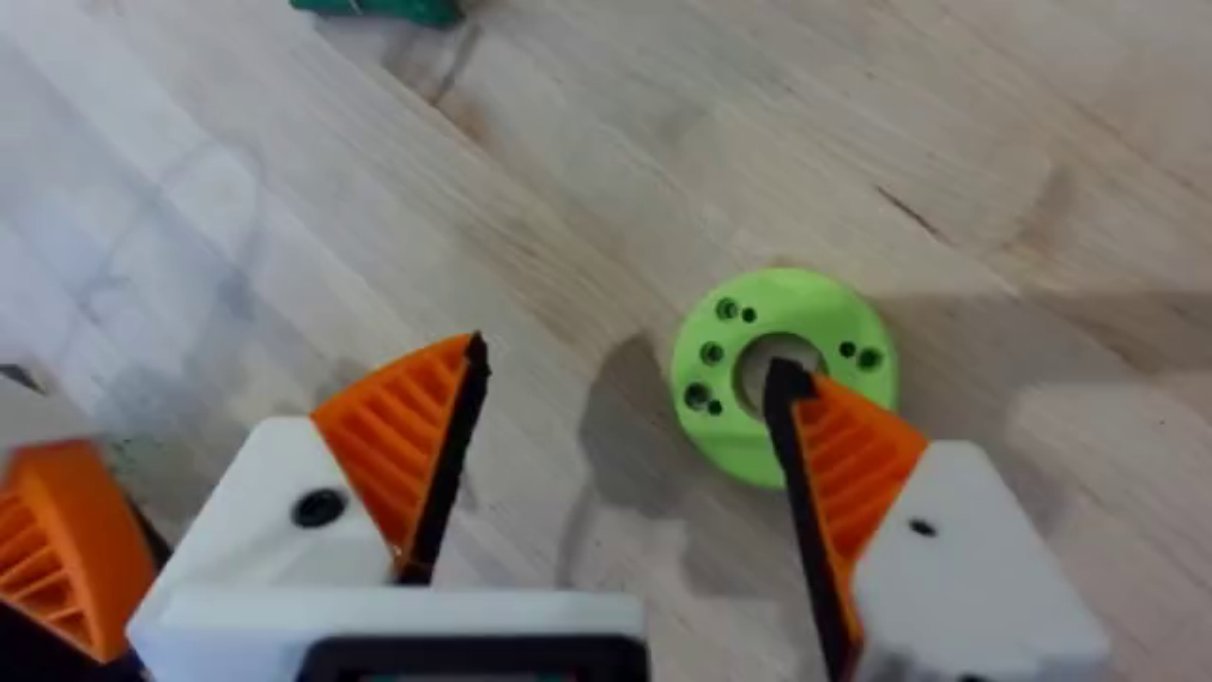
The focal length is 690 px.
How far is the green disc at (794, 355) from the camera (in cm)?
27.0
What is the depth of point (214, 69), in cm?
38.6
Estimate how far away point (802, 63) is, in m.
0.291
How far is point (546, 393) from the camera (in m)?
0.324
